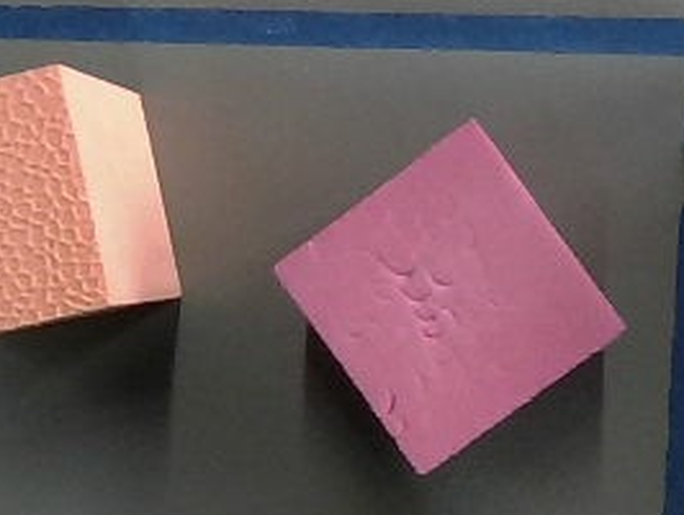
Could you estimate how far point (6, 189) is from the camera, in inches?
approx. 11.4 inches
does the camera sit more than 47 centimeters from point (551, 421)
no
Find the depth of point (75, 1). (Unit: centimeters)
approx. 34.8 centimeters
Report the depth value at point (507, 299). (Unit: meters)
approx. 0.277 meters
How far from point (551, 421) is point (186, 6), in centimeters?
approx. 15.7 centimeters
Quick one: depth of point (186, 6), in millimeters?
approx. 344 millimeters
